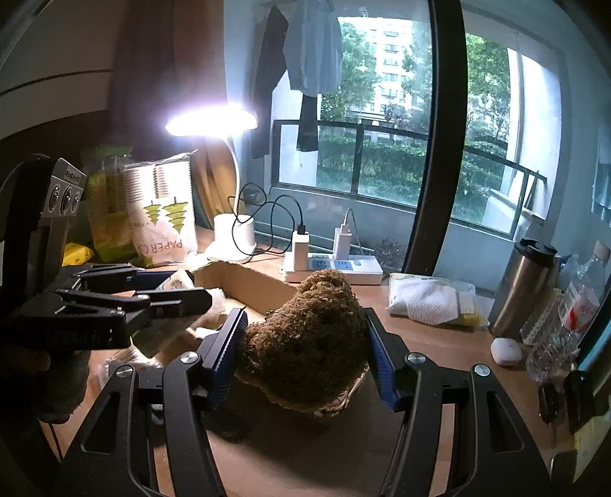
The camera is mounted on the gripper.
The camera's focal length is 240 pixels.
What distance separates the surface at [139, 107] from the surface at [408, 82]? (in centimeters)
65.0 centimetres

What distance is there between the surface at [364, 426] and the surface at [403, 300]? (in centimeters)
21.5 centimetres

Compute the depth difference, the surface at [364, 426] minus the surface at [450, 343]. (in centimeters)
-9.8 centimetres

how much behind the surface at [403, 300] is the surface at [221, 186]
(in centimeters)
15.4 centimetres

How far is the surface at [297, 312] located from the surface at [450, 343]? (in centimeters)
31.8 centimetres

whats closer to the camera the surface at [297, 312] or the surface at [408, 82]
the surface at [297, 312]

